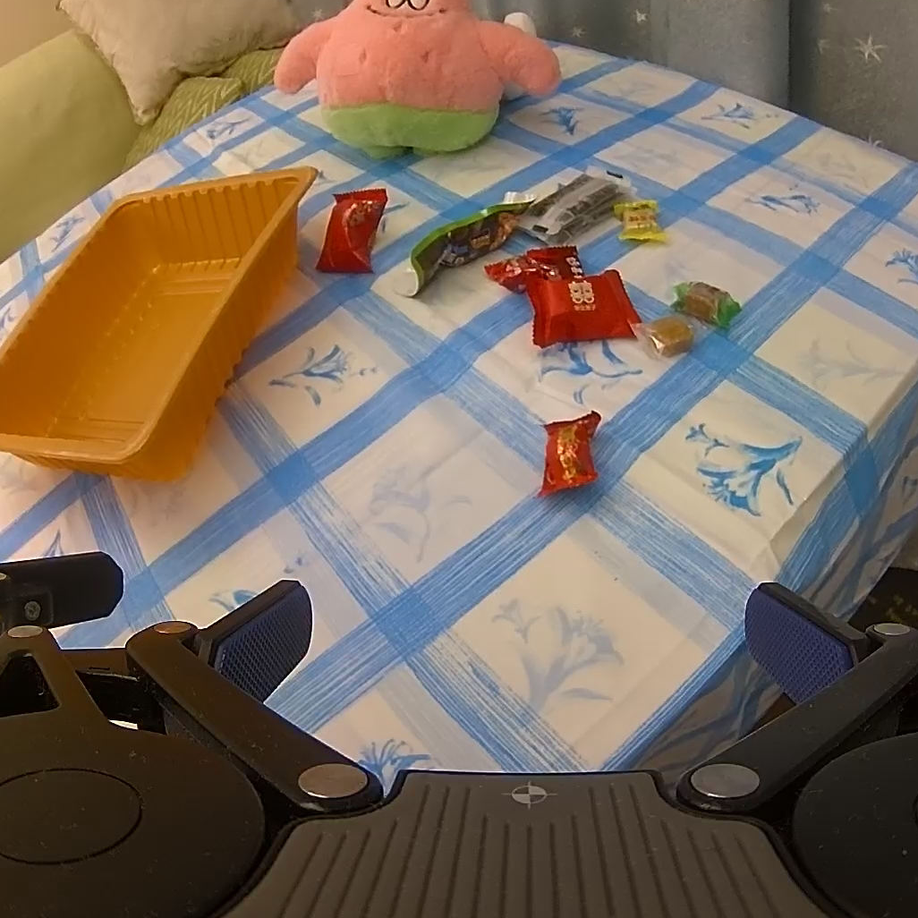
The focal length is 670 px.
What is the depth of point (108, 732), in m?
0.06
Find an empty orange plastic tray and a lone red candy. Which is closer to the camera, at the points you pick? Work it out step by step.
Empty orange plastic tray: at (38, 390), depth ≈ 40.3 cm
Lone red candy: at (570, 454), depth ≈ 32.1 cm
Compare the depths: 32.1 < 40.3
Closer to the camera: lone red candy
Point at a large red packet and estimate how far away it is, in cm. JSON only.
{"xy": [582, 307], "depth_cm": 37.3}
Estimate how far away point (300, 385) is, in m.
0.40
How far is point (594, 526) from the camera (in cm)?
31.5
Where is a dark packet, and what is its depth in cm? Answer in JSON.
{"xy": [574, 210], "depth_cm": 43.9}
